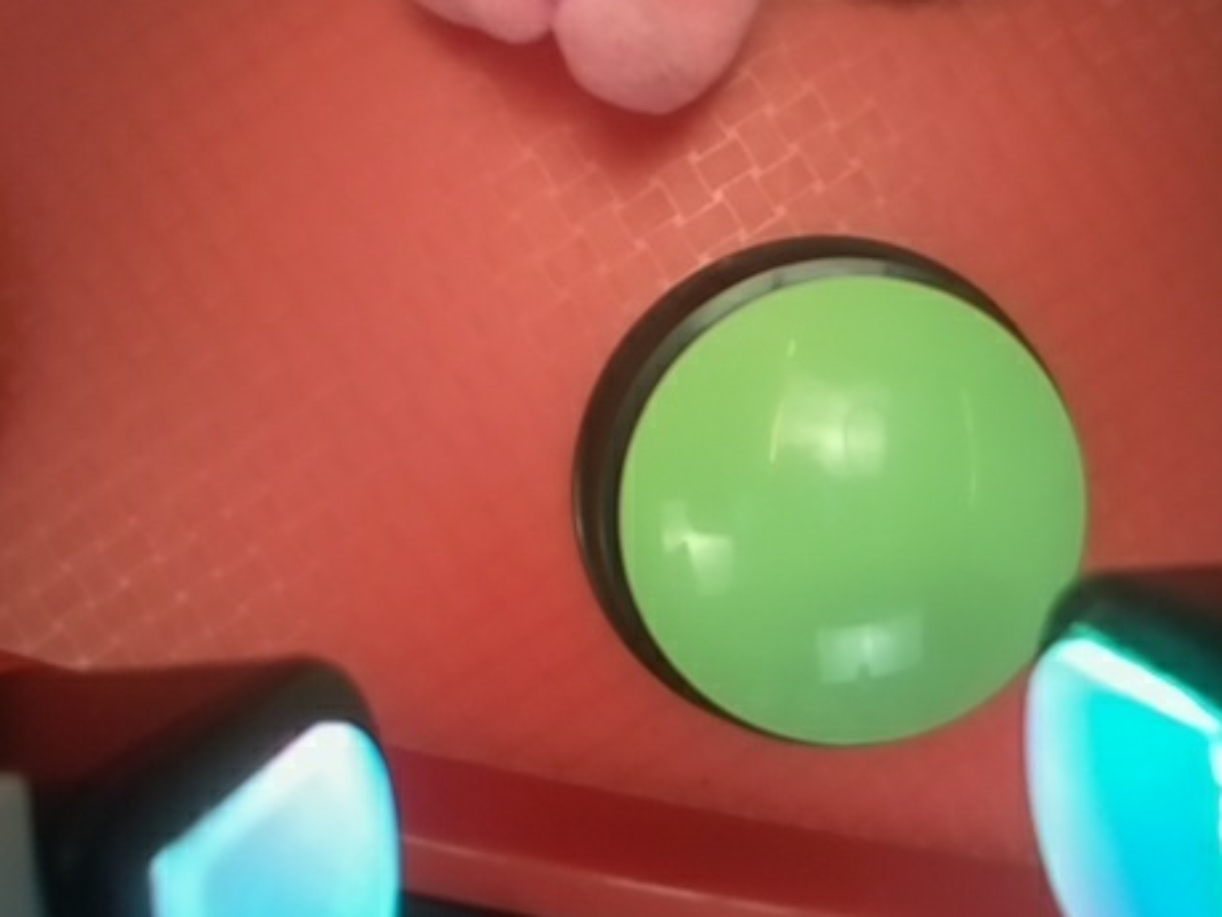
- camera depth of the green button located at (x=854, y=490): 0.13 metres
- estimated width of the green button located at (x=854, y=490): 0.07 metres
